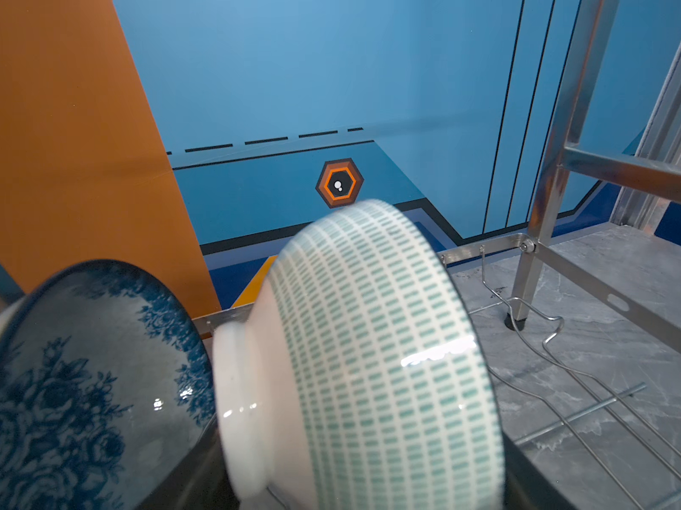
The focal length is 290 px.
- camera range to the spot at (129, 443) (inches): 5.8
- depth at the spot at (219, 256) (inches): 10.8
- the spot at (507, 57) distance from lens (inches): 10.5
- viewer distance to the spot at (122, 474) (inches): 5.4
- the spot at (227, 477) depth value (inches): 2.8
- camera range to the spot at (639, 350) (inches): 8.7
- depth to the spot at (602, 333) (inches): 9.3
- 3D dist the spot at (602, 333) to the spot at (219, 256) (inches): 13.7
